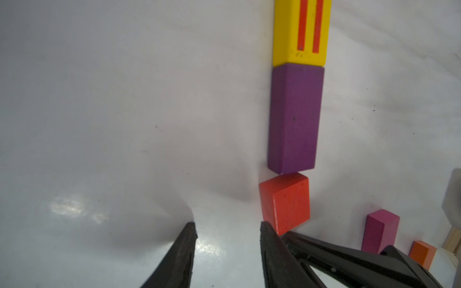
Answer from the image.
- Find the true width of the purple block at pixel (296, 79).
- 1.2in
- What's the distance between the red block at pixel (284, 192) and the purple block at pixel (296, 79)?
- 2.4in
- Based on this photo, what's the distance between the yellow block at pixel (301, 21) and the magenta block at pixel (381, 226)?
- 7.5in
- Tell me: the yellow block at pixel (301, 21) or the magenta block at pixel (381, 226), which is nearer the camera?
- the yellow block
